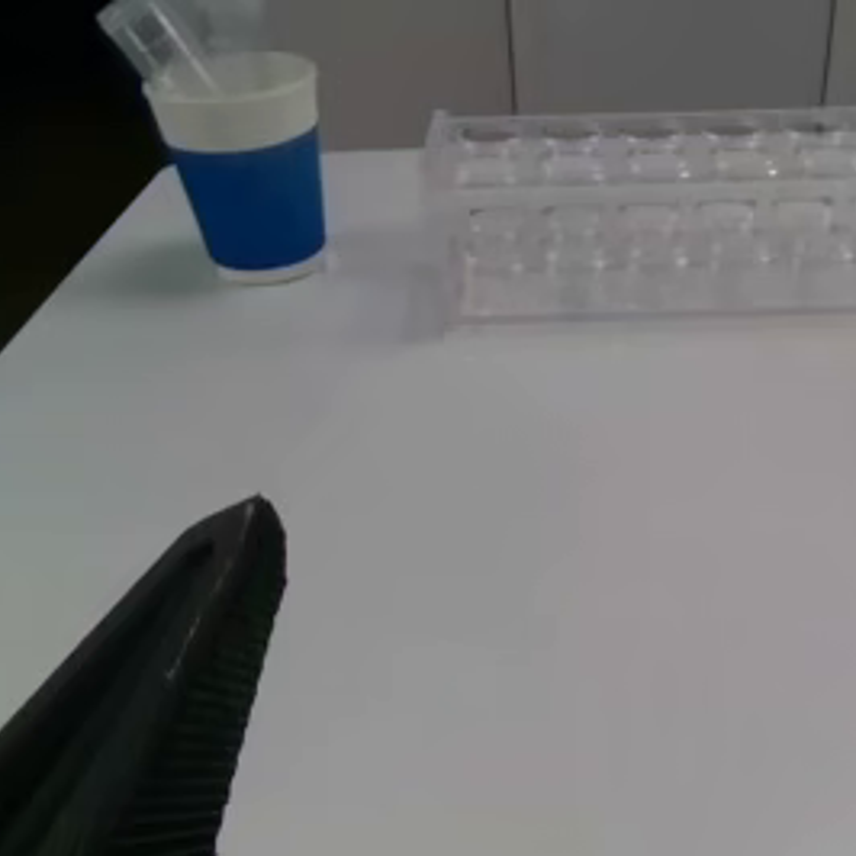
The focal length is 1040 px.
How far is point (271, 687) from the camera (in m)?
0.307
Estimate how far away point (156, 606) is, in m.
0.096
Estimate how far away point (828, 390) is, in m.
0.424
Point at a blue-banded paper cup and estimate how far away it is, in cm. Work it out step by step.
Location: (236, 133)
Opposite edges: (189, 190), (317, 148)
Size in the image = √((317 - 189)² + (190 - 148)²) = 135 px
Physical size ≈ 6.3 cm
Depth = focal length × physical size / size in the image = 1040 × 6.3 / 135 = 48.5 cm
